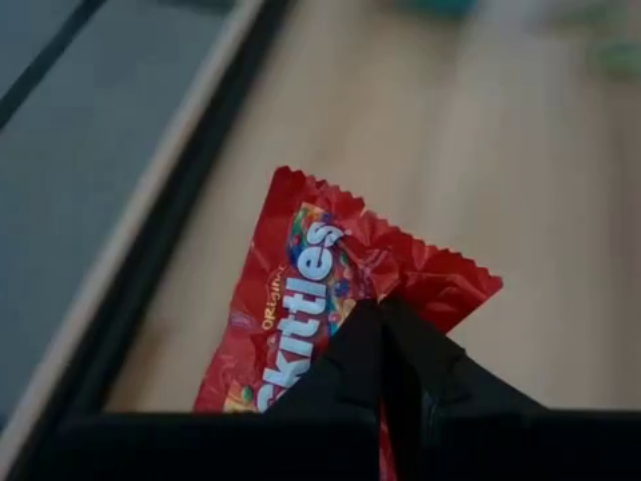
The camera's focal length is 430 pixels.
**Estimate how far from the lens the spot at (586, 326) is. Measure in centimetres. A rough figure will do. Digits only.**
24

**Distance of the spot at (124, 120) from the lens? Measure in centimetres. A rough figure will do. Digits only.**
131

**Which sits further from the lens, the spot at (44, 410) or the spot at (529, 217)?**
spot at (529, 217)

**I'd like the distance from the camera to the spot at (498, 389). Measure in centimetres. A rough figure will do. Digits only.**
6

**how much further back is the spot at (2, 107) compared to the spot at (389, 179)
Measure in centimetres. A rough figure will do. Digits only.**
105

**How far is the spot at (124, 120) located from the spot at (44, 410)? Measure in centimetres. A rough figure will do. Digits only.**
129

